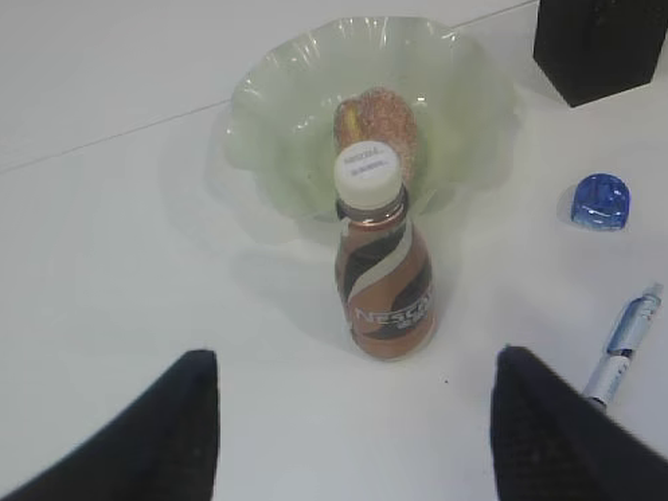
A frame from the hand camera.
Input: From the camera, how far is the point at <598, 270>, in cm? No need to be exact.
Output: 44 cm.
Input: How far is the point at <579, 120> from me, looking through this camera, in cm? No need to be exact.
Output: 52 cm.
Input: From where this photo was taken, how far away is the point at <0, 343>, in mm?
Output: 482 mm.
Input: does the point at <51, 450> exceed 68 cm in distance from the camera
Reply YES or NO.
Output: NO.
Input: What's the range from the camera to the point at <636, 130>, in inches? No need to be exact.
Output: 20 in.
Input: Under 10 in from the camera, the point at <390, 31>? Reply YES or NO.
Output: NO.
